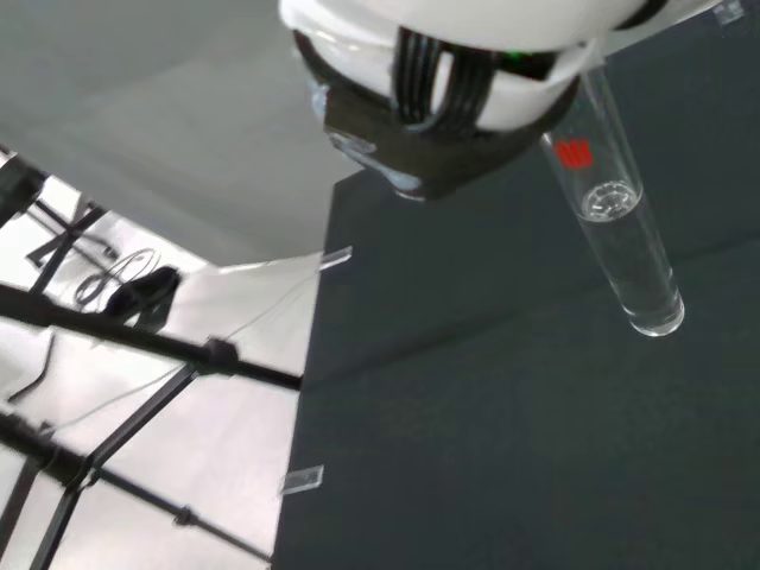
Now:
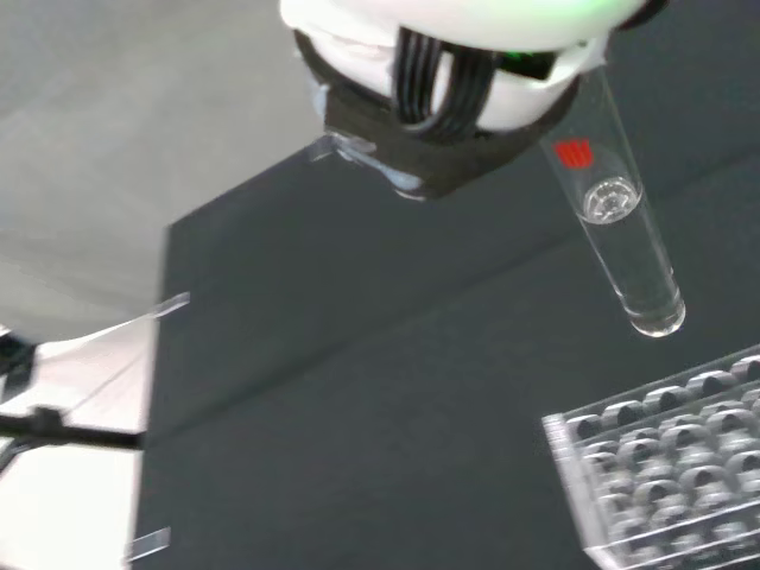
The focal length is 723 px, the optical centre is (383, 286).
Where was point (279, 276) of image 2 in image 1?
[445, 241]
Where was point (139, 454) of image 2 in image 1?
[296, 395]
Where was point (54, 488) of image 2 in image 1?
[178, 423]
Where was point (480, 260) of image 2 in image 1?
[669, 246]
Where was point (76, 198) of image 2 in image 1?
[237, 151]
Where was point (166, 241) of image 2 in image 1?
[333, 196]
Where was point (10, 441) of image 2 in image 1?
[183, 364]
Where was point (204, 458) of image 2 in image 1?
[361, 407]
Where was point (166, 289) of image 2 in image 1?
[329, 242]
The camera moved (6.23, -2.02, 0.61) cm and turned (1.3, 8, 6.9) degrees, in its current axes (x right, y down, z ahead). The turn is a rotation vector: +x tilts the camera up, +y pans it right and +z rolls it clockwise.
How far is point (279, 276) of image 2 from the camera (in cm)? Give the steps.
Match in image 1: (445, 241)
Lens distortion: small
Corrected for the turn = (445, 241) rotated by (-1.3, -8, -6.9) degrees = (339, 256)
Parallax in x = 339 - 279 = 60 px
Pixels from centre = 339 - 383 = -44 px
Depth = (focal length * move right - pixels from centre * move ahead) / parallax = (723 * 6.23 - (-44) * 0.61) / 60 = (4504.29 - (-26.84)) / 60 = 4531.13 / 60 = 75.5 cm
